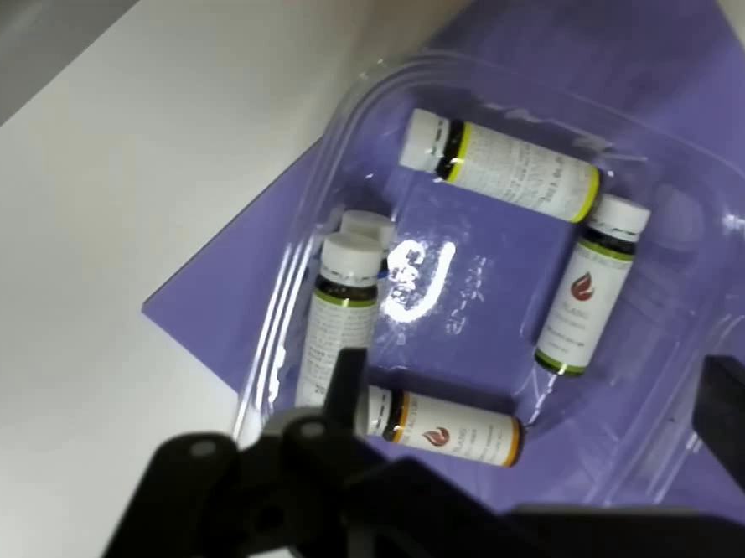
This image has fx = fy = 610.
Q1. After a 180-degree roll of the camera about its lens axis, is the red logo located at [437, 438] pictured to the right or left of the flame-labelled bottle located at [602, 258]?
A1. right

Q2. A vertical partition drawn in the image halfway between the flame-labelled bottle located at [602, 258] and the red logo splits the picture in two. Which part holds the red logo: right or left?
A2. left

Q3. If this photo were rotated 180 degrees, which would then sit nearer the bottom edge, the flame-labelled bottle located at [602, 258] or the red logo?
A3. the flame-labelled bottle

